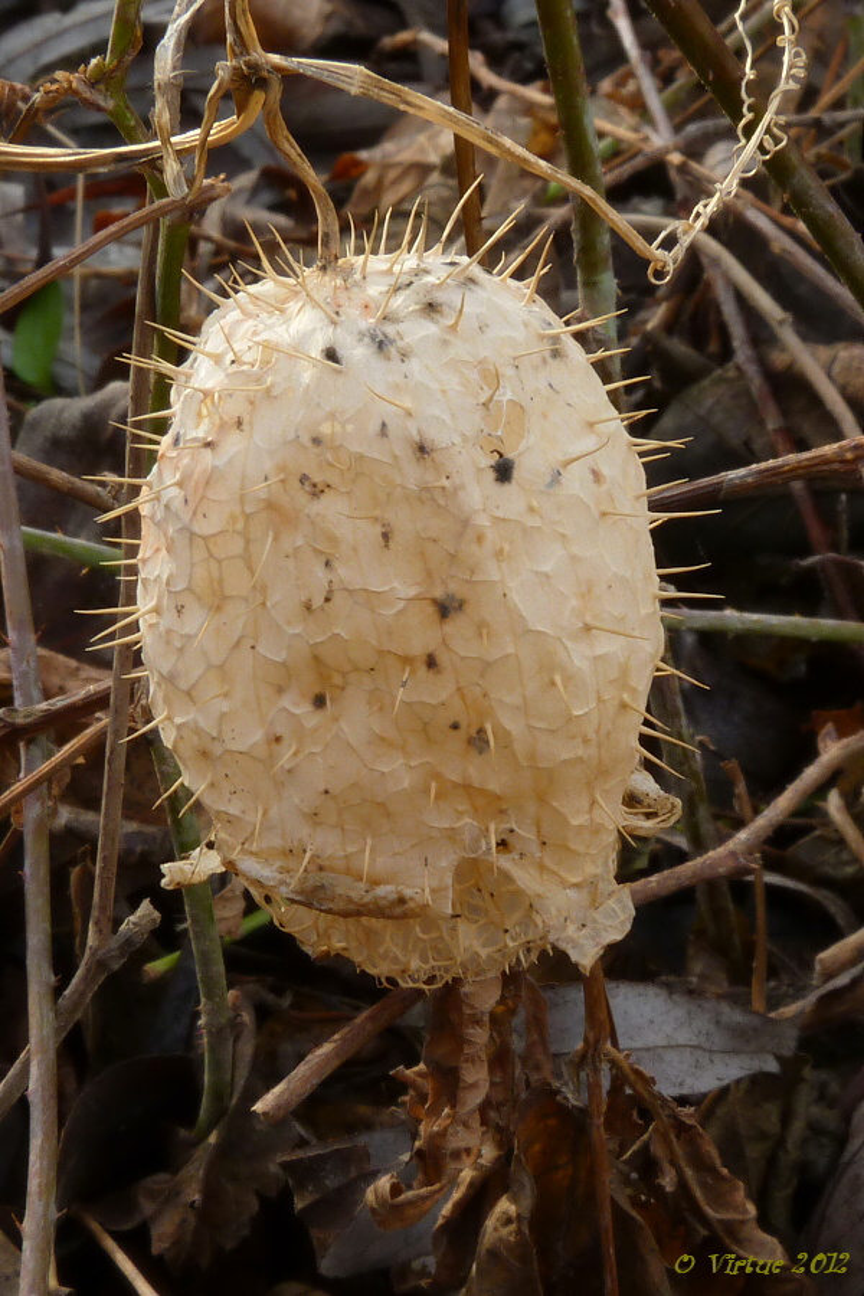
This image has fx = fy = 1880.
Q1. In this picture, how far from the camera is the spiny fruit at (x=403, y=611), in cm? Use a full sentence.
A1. From the lens, the spiny fruit at (x=403, y=611) is about 11.1 centimeters away.

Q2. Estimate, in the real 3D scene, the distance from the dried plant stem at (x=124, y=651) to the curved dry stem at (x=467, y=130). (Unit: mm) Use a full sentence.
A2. The dried plant stem at (x=124, y=651) and the curved dry stem at (x=467, y=130) sit about 44 millimeters from each other.

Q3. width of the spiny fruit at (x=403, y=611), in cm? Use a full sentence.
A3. The true width of the spiny fruit at (x=403, y=611) is 3.1 centimeters.

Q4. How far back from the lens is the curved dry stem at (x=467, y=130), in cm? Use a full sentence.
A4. The camera sees the curved dry stem at (x=467, y=130) at a depth of 11.2 centimeters.

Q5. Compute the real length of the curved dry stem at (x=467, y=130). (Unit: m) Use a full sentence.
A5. In real life, the curved dry stem at (x=467, y=130) is about 0.026 meters long.

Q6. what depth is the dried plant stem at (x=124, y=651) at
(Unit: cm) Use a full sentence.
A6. Along the camera's viewing axis, the dried plant stem at (x=124, y=651) is 13.2 centimeters out.

